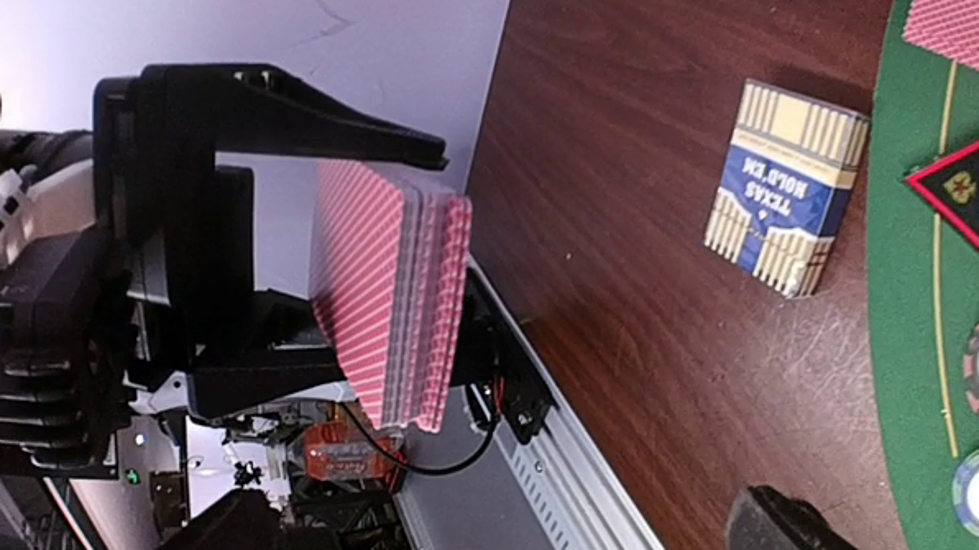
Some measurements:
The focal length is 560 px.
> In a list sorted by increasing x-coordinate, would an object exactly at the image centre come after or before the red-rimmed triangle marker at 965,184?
before
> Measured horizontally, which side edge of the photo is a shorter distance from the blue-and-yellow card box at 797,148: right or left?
right
